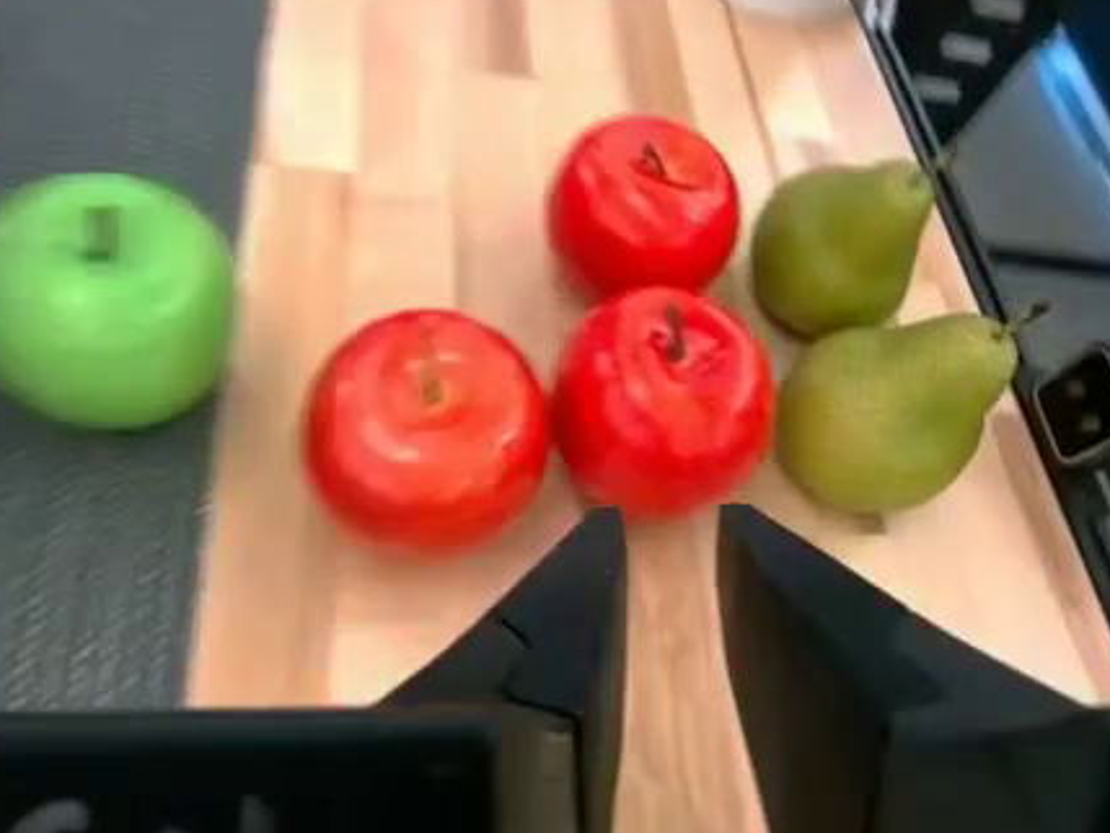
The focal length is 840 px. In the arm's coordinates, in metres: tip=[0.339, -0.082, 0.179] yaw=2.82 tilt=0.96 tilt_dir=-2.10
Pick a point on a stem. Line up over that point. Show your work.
Stem: at (104, 213)
Going straight down, the gripper lands at: (460, 781)
Offset right in the image ≈ -0.132 m
Offset up in the image ≈ 0.144 m
Image right, in the arm's axes = (cos(yaw), sin(yaw)) = (cos(2.82), sin(2.82)) = (-0.949, 0.316)
Image up, in the arm's axes = (-sin(yaw), cos(yaw)) = (-0.316, -0.949)
Move = offset right * image right + offset up * image up = -0.132 * (-0.949, 0.316) + 0.144 * (-0.316, -0.949) = (0.080, -0.178) m
New position = tip + move = (0.339, -0.082) + (0.080, -0.178) = (0.419, -0.260) m
Distance to move = sqrt(0.080^2 + (-0.178)^2) = 0.195 m
Lined up to begin with (within 0.02 m)? 0.195 >= 0.02, so no
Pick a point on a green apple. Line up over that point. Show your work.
Green apple: at (94, 265)
Going straight down, the gripper lands at: (460, 781)
Offset right in the image ≈ -0.129 m
Offset up in the image ≈ 0.125 m
Image right, in the arm's axes = (cos(yaw), sin(yaw)) = (cos(2.82), sin(2.82)) = (-0.949, 0.316)
Image up, in the arm's axes = (-sin(yaw), cos(yaw)) = (-0.316, -0.949)
Move = offset right * image right + offset up * image up = -0.129 * (-0.949, 0.316) + 0.125 * (-0.316, -0.949) = (0.083, -0.159) m
New position = tip + move = (0.339, -0.082) + (0.083, -0.159) = (0.422, -0.241) m
Distance to move = sqrt(0.083^2 + (-0.159)^2) = 0.179 m
Lined up to begin with (within 0.02 m)? 0.179 >= 0.02, so no
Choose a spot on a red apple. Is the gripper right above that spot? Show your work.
Red apple: at (645, 195)
Going straight down, the gripper lands at: (460, 781)
Offset right in the image ≈ 0.043 m
Offset up in the image ≈ 0.198 m
Image right, in the arm's axes = (cos(yaw), sin(yaw)) = (cos(2.82), sin(2.82)) = (-0.949, 0.316)
Image up, in the arm's axes = (-sin(yaw), cos(yaw)) = (-0.316, -0.949)
Move = offset right * image right + offset up * image up = 0.043 * (-0.949, 0.316) + 0.198 * (-0.316, -0.949) = (-0.103, -0.174) m
New position = tip + move = (0.339, -0.082) + (-0.103, -0.174) = (0.236, -0.256) m
Distance to move = sqrt((-0.103)^2 + (-0.174)^2) = 0.202 m
Lined up (within 0.02 m)? 0.202 >= 0.02, so no
